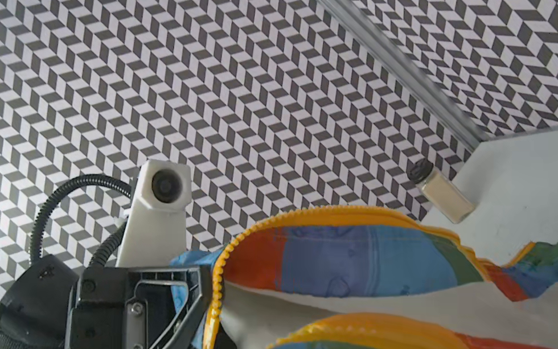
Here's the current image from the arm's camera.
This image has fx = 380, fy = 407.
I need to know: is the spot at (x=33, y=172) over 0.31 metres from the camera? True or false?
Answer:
True
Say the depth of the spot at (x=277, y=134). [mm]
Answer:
Approximately 817 millimetres
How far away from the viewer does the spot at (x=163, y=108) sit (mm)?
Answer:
Approximately 774 millimetres
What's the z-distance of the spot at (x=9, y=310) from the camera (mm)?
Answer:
Approximately 270 millimetres
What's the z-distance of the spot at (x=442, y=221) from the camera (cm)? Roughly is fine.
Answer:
Approximately 79 centimetres
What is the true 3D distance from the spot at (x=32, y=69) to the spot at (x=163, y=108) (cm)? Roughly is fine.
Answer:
Approximately 28 centimetres
